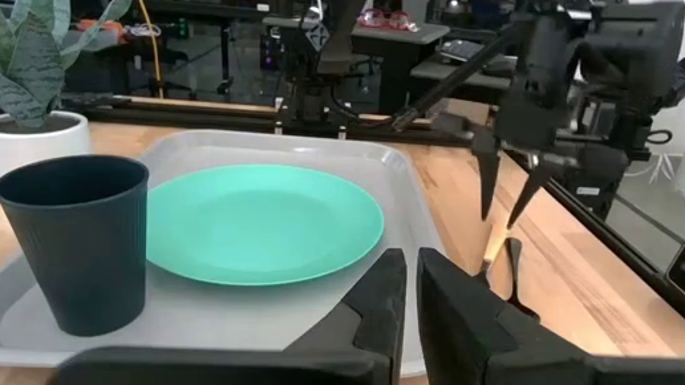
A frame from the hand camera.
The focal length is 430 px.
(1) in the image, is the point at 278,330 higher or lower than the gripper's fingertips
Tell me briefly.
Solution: In the image, the point at 278,330 appears lower than the gripper's fingertips.
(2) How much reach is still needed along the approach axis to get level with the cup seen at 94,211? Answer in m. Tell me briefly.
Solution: 0.133 meters forward.
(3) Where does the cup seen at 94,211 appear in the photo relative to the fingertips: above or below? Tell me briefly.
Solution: The cup seen at 94,211 appears above the fingertips in the photo.
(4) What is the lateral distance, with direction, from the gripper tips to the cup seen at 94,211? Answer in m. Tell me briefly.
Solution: Maybe 0.171 meters left.
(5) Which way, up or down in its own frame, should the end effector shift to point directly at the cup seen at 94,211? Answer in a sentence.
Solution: Move the gripper down.
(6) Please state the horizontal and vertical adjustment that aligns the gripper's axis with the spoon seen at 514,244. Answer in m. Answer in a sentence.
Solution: Shift 0.148 meters right and 0.160 meters down.
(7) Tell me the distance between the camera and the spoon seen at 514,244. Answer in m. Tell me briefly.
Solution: Looks like 0.471 meters.
